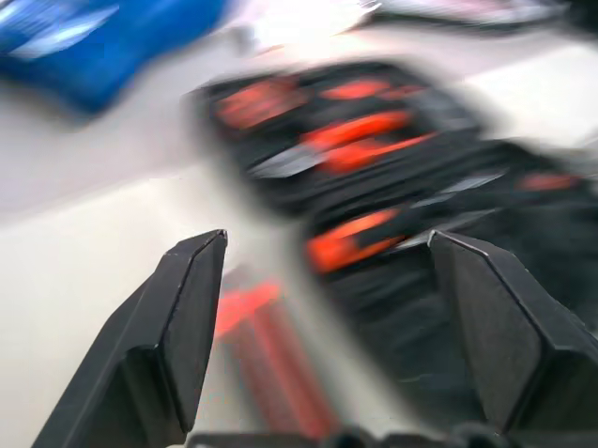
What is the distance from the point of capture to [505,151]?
25.7cm

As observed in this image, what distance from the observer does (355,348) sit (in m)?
0.16

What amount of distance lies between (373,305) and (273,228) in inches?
2.56

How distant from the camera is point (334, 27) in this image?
0.38m

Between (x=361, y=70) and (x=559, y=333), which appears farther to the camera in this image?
(x=361, y=70)

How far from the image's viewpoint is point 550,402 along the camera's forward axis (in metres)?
0.06

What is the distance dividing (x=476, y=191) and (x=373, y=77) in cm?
12.9

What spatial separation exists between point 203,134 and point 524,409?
220 mm

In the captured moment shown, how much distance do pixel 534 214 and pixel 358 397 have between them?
0.540 ft

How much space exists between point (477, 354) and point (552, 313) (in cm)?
2.0

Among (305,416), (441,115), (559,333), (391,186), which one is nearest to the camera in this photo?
(559,333)

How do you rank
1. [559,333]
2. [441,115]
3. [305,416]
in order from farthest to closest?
[441,115] → [305,416] → [559,333]

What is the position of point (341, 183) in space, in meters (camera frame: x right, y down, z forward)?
(0.024, -0.023, 0.211)

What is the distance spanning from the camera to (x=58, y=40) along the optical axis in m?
0.25

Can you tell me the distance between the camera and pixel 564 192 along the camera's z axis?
0.24m

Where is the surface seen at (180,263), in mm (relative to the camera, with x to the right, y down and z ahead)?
(-25, 8, 77)

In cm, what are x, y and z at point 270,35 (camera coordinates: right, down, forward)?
(-2.7, -18.0, 35.0)

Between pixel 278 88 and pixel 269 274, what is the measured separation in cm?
15.3

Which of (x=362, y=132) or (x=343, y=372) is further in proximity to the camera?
(x=362, y=132)

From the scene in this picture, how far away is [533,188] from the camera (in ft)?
0.79

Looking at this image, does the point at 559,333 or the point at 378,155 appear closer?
the point at 559,333

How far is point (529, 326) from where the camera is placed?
0.06 metres

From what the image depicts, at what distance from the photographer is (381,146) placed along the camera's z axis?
23.8 cm
